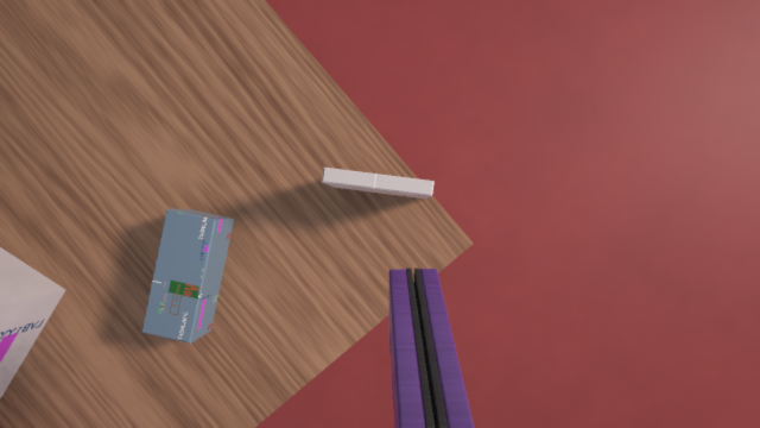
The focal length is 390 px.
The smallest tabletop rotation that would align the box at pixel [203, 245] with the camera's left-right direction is 78 degrees.
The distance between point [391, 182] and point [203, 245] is 4.7 inches.
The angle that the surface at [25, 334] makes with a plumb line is 0 degrees.
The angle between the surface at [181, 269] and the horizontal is 0 degrees.
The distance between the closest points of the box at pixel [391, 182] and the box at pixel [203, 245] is 2.8 inches.
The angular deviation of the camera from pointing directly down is 2 degrees.
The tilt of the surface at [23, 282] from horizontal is 90 degrees.
